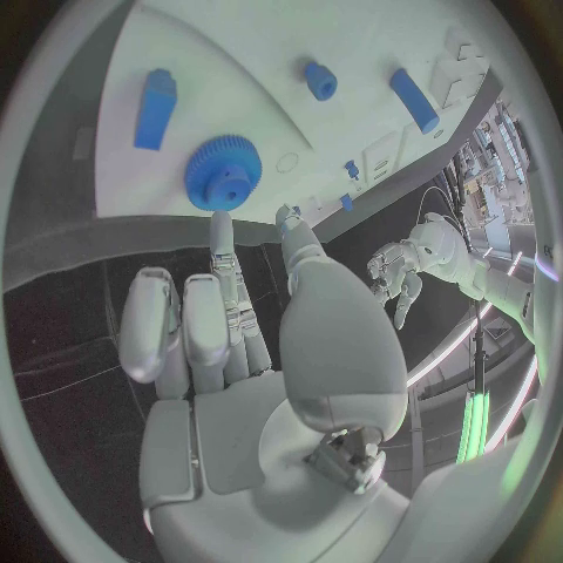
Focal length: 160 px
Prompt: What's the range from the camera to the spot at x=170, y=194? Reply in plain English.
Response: Close to 101 mm.

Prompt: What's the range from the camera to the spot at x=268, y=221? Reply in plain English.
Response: Close to 239 mm.

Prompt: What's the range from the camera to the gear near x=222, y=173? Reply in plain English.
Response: Close to 93 mm.

